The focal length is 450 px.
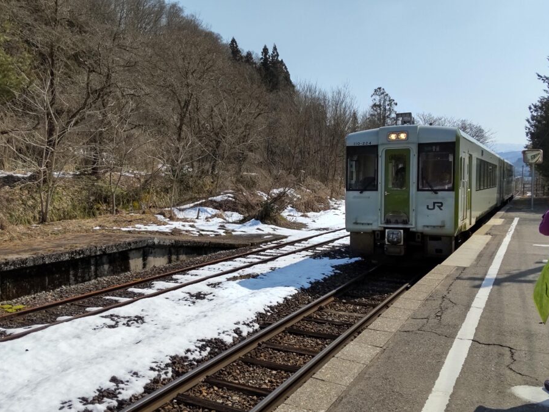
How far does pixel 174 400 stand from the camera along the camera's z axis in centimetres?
424

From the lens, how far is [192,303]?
7260 mm

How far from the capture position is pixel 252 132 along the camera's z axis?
27.8 metres

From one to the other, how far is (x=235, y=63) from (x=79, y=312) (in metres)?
40.5

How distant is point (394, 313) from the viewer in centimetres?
590

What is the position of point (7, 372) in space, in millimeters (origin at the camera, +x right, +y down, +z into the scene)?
(-2767, 1716, 4628)

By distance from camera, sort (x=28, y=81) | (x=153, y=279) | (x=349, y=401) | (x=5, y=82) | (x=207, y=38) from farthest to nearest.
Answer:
(x=207, y=38) > (x=28, y=81) > (x=5, y=82) > (x=153, y=279) > (x=349, y=401)

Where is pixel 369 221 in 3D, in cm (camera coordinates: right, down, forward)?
(208, 35, 997)

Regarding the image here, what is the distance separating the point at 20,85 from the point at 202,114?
14458 mm

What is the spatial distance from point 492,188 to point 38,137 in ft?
54.4

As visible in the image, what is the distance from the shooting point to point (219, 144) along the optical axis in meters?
26.5

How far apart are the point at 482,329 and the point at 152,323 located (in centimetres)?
421

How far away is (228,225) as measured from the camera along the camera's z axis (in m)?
19.1

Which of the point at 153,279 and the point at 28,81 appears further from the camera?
the point at 28,81

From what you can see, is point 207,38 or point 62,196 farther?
point 207,38

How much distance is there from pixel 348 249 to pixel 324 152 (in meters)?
26.2

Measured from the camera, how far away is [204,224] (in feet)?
61.9

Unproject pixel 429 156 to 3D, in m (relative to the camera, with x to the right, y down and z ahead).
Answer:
(3.25, -1.04, 9.61)

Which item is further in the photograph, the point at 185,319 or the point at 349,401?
the point at 185,319

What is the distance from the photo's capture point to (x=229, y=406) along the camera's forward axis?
13.6ft

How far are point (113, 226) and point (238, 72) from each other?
23.4 metres

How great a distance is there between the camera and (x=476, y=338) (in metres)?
4.90

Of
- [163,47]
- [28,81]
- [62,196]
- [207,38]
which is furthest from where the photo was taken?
[207,38]
